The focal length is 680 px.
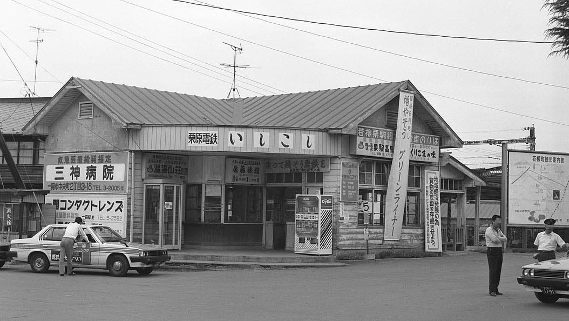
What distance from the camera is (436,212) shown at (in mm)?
28002

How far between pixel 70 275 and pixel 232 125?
7.38 metres

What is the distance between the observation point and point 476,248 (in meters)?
32.1

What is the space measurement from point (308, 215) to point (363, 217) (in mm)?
2641

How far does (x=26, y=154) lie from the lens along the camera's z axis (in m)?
30.5

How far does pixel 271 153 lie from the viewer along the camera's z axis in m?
23.5

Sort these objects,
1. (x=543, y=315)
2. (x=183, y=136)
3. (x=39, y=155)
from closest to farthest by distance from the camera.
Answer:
(x=543, y=315), (x=183, y=136), (x=39, y=155)

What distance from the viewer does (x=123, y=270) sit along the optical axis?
18.6 m

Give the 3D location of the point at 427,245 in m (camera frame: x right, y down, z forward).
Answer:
(5.81, 3.45, 27.69)

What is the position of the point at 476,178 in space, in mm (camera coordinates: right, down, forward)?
(8855, 834, 31527)

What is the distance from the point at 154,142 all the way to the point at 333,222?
6903 millimetres

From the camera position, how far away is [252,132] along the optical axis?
2333 centimetres

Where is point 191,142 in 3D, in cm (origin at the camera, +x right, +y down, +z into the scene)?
(-316, -62, 2329)

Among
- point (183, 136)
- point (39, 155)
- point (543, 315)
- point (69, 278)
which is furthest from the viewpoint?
point (39, 155)

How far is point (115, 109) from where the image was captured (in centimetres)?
2470

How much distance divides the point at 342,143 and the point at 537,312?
12878 mm

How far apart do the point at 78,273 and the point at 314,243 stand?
8.13 m

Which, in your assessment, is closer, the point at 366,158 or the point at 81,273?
the point at 81,273

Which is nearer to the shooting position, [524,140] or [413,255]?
[413,255]

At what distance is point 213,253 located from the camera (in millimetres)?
23770

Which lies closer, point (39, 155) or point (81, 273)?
point (81, 273)

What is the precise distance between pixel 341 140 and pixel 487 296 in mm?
10681

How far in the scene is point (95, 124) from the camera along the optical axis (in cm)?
2582
